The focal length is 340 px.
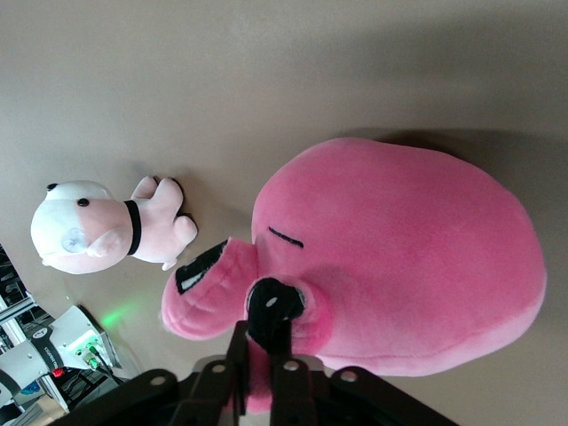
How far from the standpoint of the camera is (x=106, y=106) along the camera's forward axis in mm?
499

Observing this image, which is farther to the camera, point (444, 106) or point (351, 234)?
point (444, 106)

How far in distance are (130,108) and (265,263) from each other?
0.375m

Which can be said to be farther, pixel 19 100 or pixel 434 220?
pixel 19 100

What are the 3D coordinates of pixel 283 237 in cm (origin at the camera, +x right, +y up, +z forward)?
(-0.1, -1.3, 19.6)

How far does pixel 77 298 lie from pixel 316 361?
3.863 ft

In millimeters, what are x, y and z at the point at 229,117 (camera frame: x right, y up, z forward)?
(-61, 104, 368)

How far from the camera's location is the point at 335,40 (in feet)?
0.881

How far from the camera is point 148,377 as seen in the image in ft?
0.357

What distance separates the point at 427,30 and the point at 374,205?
138 millimetres

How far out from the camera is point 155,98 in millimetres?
426

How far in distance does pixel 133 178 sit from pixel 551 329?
1.795ft

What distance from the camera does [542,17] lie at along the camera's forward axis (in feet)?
0.640

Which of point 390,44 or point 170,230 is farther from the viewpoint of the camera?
point 170,230

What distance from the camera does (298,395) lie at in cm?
9.7

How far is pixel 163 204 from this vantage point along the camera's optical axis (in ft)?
1.486

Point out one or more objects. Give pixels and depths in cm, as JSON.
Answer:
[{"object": "toy", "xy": [417, 248], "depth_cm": 16.8}]

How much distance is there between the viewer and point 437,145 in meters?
0.257
